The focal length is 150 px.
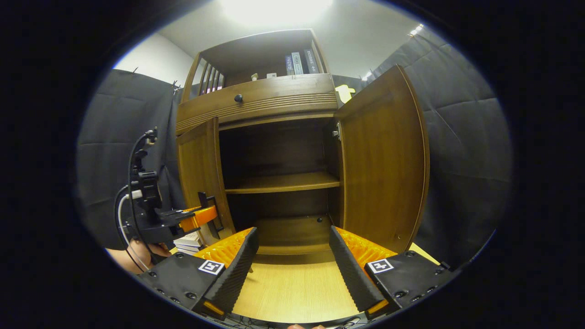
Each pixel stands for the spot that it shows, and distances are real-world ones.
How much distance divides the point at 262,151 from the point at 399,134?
0.69 meters

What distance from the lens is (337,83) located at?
3.723ft

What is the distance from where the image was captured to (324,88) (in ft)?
1.24

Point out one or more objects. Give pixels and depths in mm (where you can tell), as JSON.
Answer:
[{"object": "bare shelves", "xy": [281, 182]}, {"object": "brown wooden shoe cabinet", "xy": [256, 103], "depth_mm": 394}, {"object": "dark knob", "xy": [238, 98], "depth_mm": 377}]

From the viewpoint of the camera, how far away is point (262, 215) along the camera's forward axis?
0.85 metres

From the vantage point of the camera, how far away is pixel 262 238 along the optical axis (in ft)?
2.07

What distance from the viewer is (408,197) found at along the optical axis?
141mm

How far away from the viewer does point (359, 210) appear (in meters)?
0.31

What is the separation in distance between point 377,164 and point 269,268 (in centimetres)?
65.4

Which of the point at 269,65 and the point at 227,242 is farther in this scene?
the point at 269,65

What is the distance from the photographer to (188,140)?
0.39m

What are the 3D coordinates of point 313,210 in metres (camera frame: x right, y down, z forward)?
(0.122, 0.299, 0.858)

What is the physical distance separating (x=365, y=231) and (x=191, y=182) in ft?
1.81

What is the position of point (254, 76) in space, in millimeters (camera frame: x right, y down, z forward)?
(-204, -540, 603)

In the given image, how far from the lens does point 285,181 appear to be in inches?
20.92

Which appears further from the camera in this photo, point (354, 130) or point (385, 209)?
point (354, 130)

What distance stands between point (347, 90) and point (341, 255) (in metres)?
1.47

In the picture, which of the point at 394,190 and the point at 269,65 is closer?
the point at 394,190
